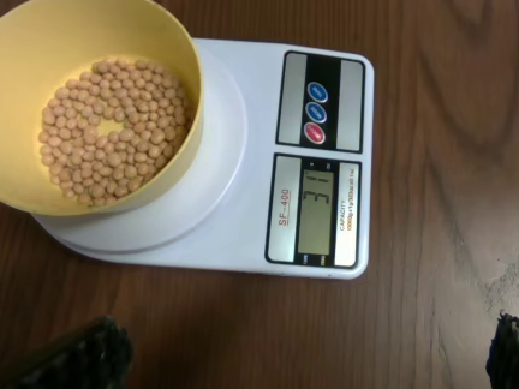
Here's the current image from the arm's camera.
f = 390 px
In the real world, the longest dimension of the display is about 5.2cm.
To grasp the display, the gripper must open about 1.8cm.
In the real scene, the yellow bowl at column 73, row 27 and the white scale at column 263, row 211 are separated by 14.6cm, point to point.
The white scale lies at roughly 23.6cm from the camera.
